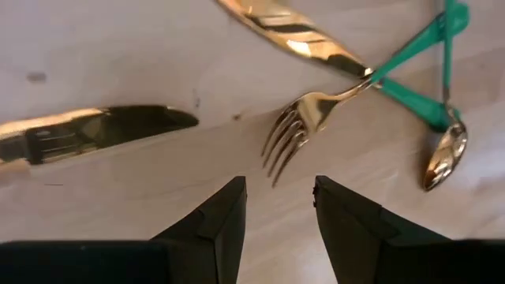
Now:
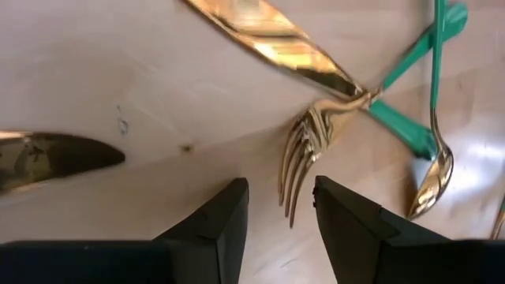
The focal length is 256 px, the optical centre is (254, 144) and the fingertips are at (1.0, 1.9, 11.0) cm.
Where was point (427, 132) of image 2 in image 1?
[441, 108]
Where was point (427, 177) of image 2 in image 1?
[439, 148]
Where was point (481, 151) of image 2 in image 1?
out of view
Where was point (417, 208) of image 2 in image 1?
[433, 178]
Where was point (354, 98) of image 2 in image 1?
[363, 79]
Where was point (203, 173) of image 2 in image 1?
[248, 136]
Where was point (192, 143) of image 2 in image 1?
[240, 113]
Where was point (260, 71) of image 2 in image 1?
[287, 60]
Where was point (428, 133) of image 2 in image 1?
[442, 109]
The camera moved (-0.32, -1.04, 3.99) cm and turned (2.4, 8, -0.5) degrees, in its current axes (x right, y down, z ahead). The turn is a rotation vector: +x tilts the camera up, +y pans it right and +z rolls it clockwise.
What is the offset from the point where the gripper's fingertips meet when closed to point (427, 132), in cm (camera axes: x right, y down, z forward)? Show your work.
In image 1: (441, 108)
Lens distortion: small
With the camera's turn undone = (441, 108) rotated by (-2.4, -8, 0.5) degrees = (390, 123)
Shift in x = 390 − 427 = -37 px
Pixels from centre = 390 − 254 = 136 px
Depth = (focal length × move right − pixels from centre × move ahead) ÷ shift = (256 × (-0.32) − 136 × 3.99) ÷ (-37) = (-81.92 − 542.64) ÷ (-37) = -624.56 ÷ (-37) = 16.9 cm
Right of the camera = (x − centre x) × depth ÷ focal length = (427 − 254) × 16.9 ÷ 256 = 11.4 cm
Down from the camera = (y − centre y) × depth ÷ focal length = (132 − 144) × 16.9 ÷ 256 = -0.8 cm
Offset = (right, down, depth) − fingertips = (11.4, -0.8, 16.9) − (1.0, 1.9, 11.0) = (10.4, -2.7, 5.9) cm
Is that point where the fingertips would close? no
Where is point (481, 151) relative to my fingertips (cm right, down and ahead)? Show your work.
In image 1: out of view, so can't triangulate
Depth ≈ 26.0 cm
Right of the camera ≈ 23.4 cm
Down from the camera ≈ 0.7 cm
Offset = (right, down, depth) − fingertips = (23.4, 0.7, 26.0) − (1.0, 1.9, 11.0) = (22.4, -1.2, 15.0) cm
Is that point where the fingertips would close? no
